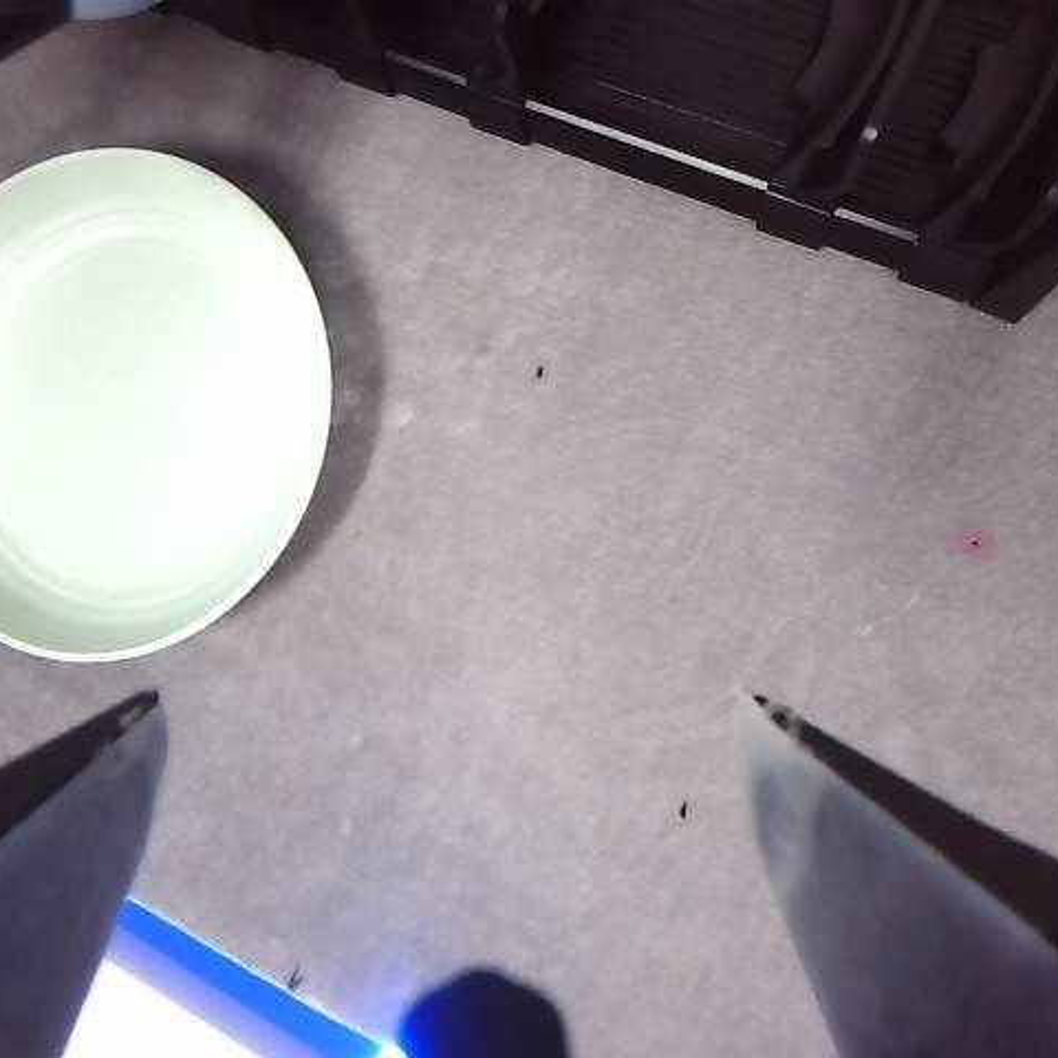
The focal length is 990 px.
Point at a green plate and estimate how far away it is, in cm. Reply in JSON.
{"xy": [102, 397], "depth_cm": 41.6}
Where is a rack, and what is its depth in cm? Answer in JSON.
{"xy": [783, 113], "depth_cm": 34.6}
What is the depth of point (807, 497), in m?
0.344
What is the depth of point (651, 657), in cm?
35.5
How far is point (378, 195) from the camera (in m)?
0.390
